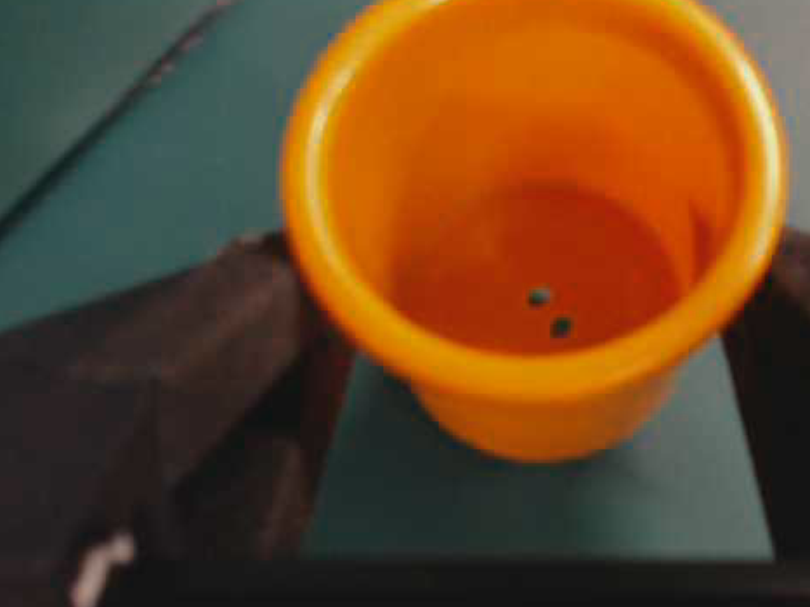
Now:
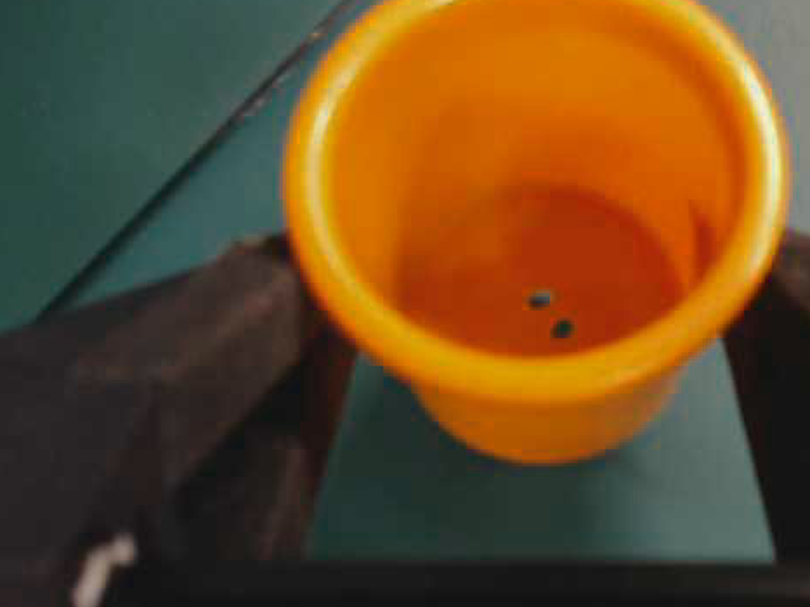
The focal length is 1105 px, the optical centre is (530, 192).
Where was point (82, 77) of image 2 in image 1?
out of view
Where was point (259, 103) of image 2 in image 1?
[164, 72]
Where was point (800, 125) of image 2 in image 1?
hidden
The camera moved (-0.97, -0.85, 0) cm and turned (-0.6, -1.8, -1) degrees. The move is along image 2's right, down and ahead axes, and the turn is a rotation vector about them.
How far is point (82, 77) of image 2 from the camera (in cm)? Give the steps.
Match in image 1: out of view, so can't triangulate
Estimated depth ≈ 19.5 cm
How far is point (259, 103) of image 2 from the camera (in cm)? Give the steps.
Match in image 1: (164, 72)
Lens distortion: small
Corrected for the turn = (164, 72) rotated by (0.6, 1.8, 1) degrees = (204, 55)
Disparity in x = 204 - 259 = -55 px
Pixels from centre = 204 - 530 = -326 px
Depth = (focal length · move right - pixels from centre · move ahead) / disparity = (1105 · (-0.97) - (-326) · 0) / (-55) = (-1071.85 - 0) / (-55) = -1071.85 / (-55) = 19.5 cm
